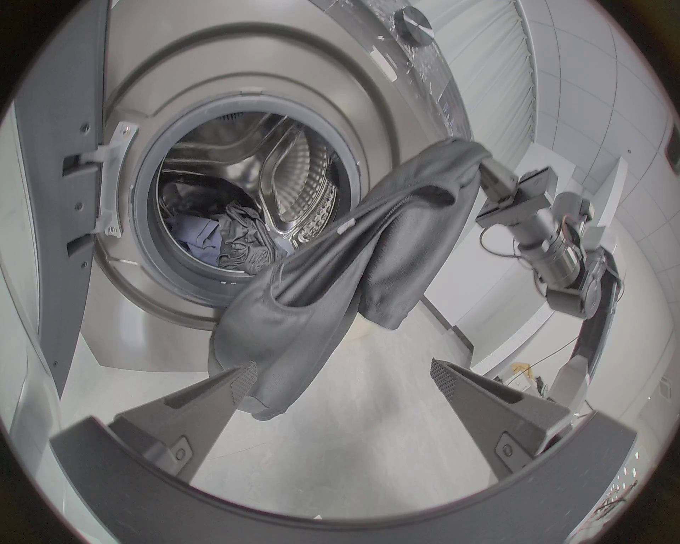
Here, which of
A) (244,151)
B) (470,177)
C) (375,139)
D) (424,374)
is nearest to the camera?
(470,177)

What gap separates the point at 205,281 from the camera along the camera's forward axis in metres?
0.272

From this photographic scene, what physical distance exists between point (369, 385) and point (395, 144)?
850mm

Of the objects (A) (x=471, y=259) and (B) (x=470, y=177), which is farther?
(A) (x=471, y=259)

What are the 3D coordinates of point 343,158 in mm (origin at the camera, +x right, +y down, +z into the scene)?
(4, -146, 215)

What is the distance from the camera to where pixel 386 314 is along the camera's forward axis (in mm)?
157

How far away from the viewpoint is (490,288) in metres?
1.863

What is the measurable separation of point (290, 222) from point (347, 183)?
0.366 meters

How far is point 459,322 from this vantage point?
7.091 feet

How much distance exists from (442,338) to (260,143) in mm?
2197

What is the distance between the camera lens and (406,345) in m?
1.219

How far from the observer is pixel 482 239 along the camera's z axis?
190.3 cm

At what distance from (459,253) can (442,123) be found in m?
2.284

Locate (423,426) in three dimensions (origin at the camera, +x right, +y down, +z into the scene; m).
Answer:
(0.399, 0.747, 0.670)

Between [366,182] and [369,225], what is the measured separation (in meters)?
0.149

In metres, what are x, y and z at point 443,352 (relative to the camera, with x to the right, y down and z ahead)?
(0.962, 0.757, 1.488)

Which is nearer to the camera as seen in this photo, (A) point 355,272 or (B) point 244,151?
(A) point 355,272

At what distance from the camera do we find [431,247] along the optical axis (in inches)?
5.92

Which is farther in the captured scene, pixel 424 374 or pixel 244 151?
pixel 424 374

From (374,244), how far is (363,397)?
2.389ft

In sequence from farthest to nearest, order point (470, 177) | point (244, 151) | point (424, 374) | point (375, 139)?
point (424, 374) → point (244, 151) → point (375, 139) → point (470, 177)

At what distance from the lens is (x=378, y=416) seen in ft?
2.008

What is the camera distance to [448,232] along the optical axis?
0.146m
